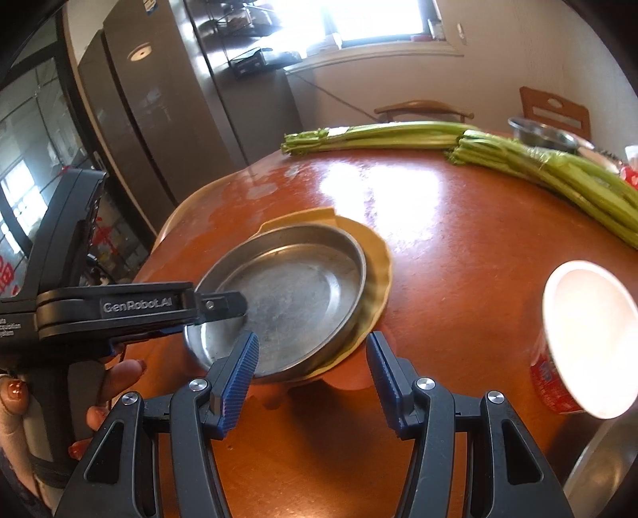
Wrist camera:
The steel plate seen at <286, 295> appears at a camera distance of 0.18 metres.
The spot at pixel <436, 411> is at a depth of 0.06 metres.
Measured from the camera, the farther of the spot at pixel <268, 368> and the spot at pixel <318, 90> is the spot at pixel <318, 90>.
Along the camera's viewing axis, the yellow plate seen at <376, 255> is 0.16 metres out.
The spot at pixel <357, 202> is at a depth of 0.30 metres.
The spot at pixel <169, 186> has a depth from the camera of 0.99 metres.
Going straight from the yellow plate seen at <376, 255> to the steel plate seen at <286, 295> covers 0.07 metres.
The depth of the spot at pixel <432, 210> is 0.25 metres.
